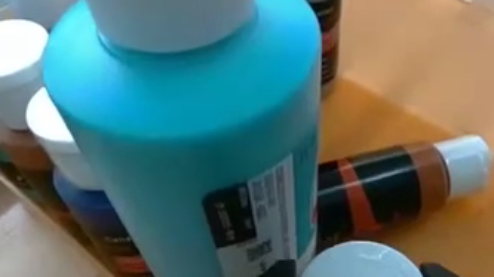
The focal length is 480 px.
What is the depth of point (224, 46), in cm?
7.4
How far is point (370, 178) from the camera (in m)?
0.194
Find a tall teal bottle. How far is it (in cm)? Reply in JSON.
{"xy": [183, 55], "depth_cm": 7.2}
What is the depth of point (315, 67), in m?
0.083
